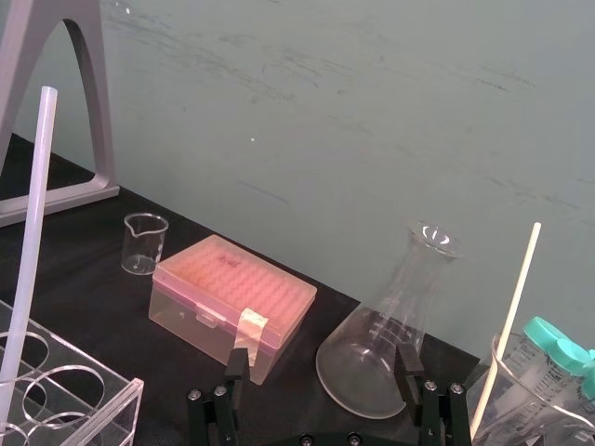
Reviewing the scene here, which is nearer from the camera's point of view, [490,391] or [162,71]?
[490,391]

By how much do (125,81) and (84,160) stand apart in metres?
0.22

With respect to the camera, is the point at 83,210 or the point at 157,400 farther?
the point at 83,210

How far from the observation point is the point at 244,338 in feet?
0.89

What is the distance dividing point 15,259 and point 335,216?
0.49m

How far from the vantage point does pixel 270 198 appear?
0.72 m

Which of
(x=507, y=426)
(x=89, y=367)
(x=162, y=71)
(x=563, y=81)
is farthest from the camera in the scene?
(x=162, y=71)

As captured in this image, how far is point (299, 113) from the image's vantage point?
64.5cm

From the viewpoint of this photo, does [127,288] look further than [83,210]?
No

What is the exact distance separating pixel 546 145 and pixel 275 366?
51.2 centimetres

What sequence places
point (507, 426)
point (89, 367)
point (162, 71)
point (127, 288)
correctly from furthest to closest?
point (162, 71)
point (127, 288)
point (507, 426)
point (89, 367)

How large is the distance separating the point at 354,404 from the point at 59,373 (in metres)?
0.21

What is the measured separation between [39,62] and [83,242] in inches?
25.80

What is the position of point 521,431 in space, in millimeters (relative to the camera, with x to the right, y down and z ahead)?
(152, 140, 251)

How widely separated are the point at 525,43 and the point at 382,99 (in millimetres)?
208

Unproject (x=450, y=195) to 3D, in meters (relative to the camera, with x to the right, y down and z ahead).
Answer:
(0.248, -0.055, 0.607)

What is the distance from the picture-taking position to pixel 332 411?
285 mm

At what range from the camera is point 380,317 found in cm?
28.2

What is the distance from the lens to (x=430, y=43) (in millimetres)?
547

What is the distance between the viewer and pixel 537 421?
0.790 feet

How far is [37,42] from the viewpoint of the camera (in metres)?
0.30

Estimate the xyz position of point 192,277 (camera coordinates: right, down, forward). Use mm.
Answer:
(-86, 39, 291)

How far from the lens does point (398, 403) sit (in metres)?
0.30
